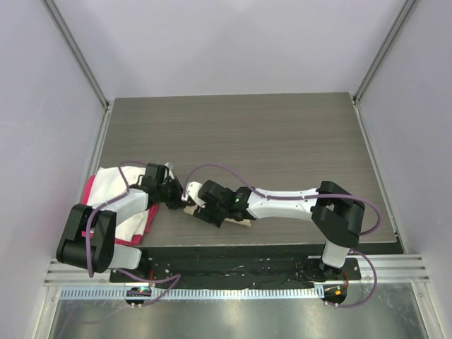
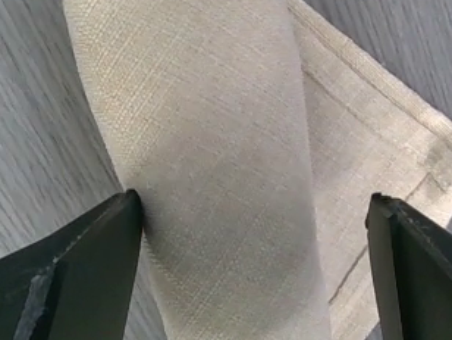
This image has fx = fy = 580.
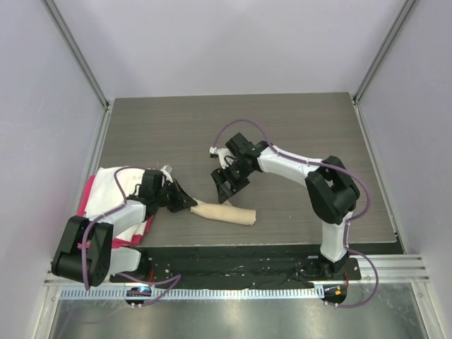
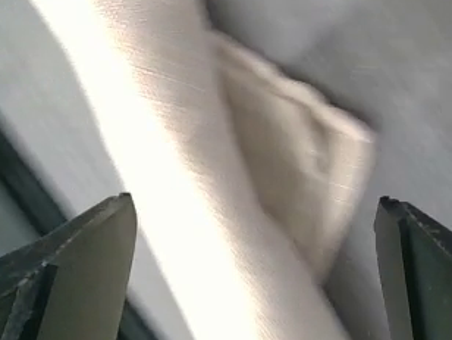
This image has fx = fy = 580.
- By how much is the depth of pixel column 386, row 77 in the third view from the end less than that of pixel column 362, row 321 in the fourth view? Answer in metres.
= 0.034
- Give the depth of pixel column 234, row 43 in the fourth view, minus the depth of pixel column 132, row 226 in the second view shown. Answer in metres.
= 0.047
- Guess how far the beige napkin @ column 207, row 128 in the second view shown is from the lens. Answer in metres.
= 0.139
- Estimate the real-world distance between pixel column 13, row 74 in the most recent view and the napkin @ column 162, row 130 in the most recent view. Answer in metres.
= 0.112
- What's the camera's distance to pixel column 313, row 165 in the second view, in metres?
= 0.186
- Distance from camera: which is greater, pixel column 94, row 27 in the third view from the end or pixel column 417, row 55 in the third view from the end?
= pixel column 417, row 55 in the third view from the end
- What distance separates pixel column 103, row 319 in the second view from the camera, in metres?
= 0.120
